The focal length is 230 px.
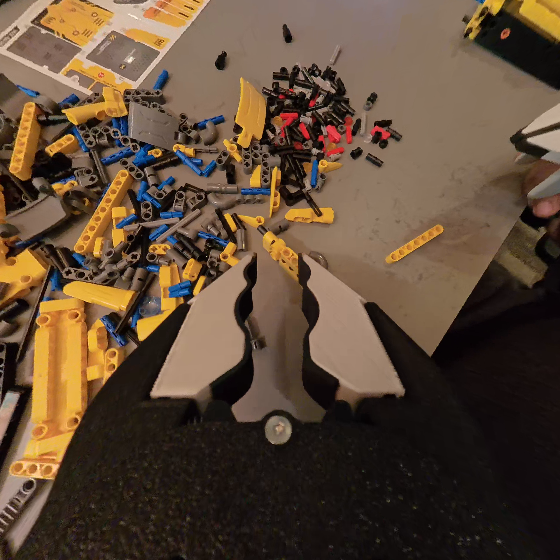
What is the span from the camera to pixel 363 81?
23.4 centimetres

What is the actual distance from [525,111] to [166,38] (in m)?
0.37

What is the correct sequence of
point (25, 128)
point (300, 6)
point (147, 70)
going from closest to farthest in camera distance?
1. point (25, 128)
2. point (147, 70)
3. point (300, 6)

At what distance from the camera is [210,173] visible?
197 millimetres

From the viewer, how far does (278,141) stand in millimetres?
200

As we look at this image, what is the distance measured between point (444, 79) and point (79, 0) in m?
0.37

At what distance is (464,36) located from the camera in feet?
0.80

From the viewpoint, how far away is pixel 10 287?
0.509 feet

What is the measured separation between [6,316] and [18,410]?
0.06 meters

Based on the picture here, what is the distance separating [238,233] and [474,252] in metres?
0.20

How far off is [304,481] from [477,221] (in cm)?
25.3

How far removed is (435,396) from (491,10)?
0.38 meters

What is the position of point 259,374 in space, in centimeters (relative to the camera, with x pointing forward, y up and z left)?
(16.4, -6.6, 1.4)

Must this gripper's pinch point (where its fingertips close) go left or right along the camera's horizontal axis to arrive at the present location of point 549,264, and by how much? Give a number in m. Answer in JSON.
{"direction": "right", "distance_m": 0.369}

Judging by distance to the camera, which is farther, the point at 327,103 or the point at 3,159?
the point at 327,103

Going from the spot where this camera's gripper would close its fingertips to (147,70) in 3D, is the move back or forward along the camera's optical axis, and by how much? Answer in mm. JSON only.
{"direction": "forward", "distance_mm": 62}

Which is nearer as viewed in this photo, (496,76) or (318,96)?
(318,96)

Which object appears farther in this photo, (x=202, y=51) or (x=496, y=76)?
(x=496, y=76)

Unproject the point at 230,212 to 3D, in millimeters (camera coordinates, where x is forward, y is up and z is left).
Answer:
(190, 55, 40)

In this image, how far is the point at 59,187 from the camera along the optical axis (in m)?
0.17

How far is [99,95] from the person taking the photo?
19.5cm

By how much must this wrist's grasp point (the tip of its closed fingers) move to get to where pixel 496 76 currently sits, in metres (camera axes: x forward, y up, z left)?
(0.098, 0.203, -0.231)

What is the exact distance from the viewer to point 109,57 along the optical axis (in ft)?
0.70

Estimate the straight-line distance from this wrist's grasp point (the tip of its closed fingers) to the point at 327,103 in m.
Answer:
0.17

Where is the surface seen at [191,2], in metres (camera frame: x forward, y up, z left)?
(0.238, 0.281, 0.089)

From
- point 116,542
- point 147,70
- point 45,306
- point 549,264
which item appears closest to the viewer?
point 116,542

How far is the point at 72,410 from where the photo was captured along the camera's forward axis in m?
0.14
